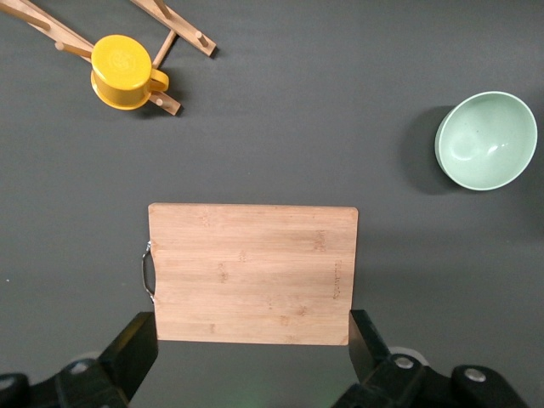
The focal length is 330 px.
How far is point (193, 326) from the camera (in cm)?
55.9
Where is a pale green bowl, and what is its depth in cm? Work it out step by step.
Position in the image: (486, 138)
Endpoints: (454, 107), (519, 172)
Size in pixels = √((519 − 454)² + (172 − 107)²) = 92 px
Physical size ≈ 12.9 cm
Depth = focal length × physical size / size in pixels = 330 × 12.9 / 92 = 46.3 cm
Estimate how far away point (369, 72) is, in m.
0.48
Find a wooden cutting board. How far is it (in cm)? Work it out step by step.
Position in the image: (248, 274)
Endpoints: (156, 271), (353, 276)
Size in pixels = √((353 − 156)² + (276 − 271)²) = 197 px
Physical size ≈ 32.3 cm
Depth = focal length × physical size / size in pixels = 330 × 32.3 / 197 = 54.1 cm
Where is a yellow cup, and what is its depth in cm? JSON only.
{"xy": [123, 76], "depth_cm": 39.2}
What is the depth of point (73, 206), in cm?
53.1
